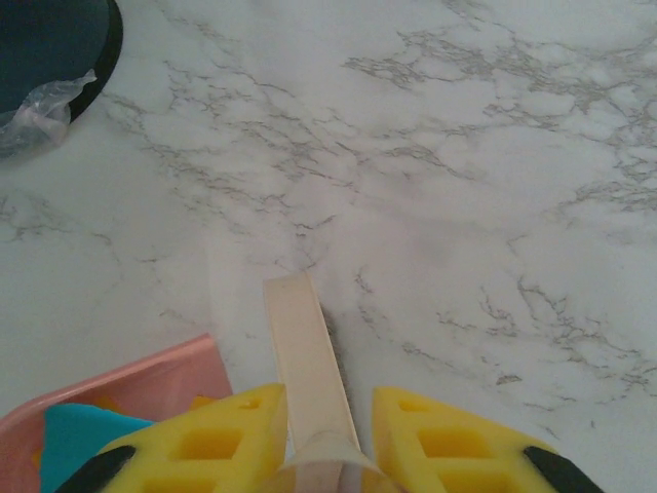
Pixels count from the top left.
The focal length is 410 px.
Is the camera closer to the dark round bin at <46, 46> than to the spot at <572, 458>? Reply YES or NO.
NO
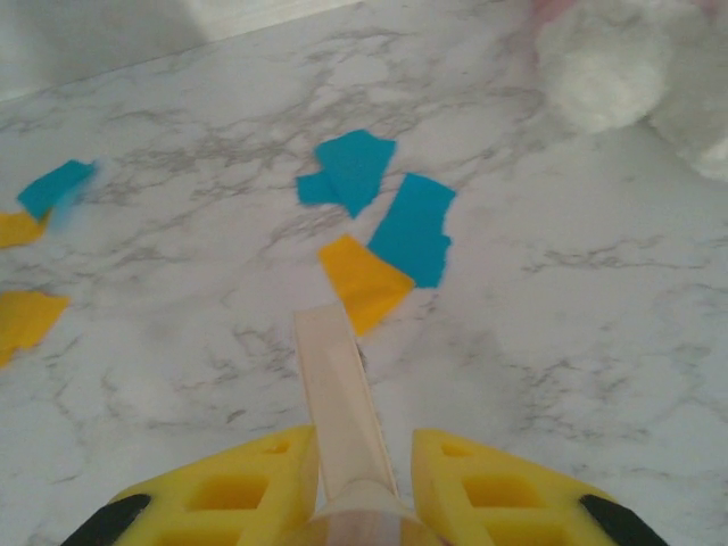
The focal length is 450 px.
Is the camera closer to the paper scraps at <414, 232> than to the pale flat stick at <332, 364>? Reply YES or NO.
NO
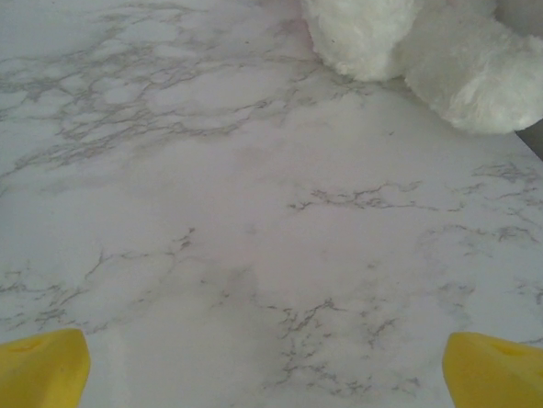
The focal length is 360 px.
Is the camera closer to the spot at <362, 165> than to the spot at <314, 377>? Reply YES or NO.
NO
